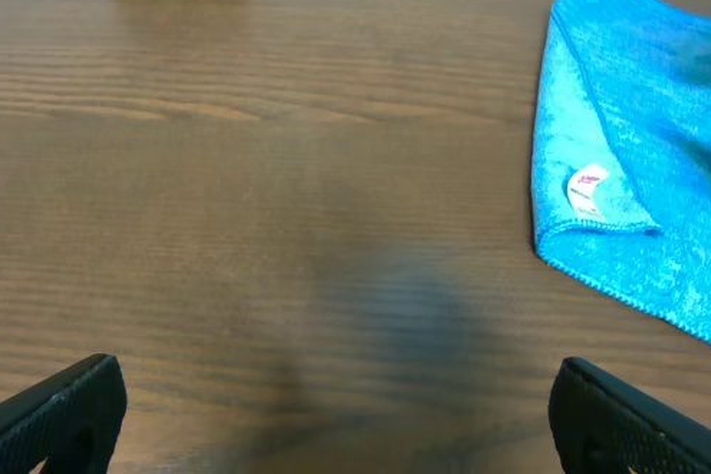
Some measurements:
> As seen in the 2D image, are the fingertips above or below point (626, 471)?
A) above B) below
A
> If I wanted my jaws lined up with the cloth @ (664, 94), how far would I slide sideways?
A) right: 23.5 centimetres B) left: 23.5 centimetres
A
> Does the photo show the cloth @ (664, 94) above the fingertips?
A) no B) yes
B
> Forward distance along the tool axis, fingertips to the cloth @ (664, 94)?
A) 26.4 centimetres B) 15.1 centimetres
A
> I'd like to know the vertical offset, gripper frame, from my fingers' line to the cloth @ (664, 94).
Up: 0.6 centimetres.
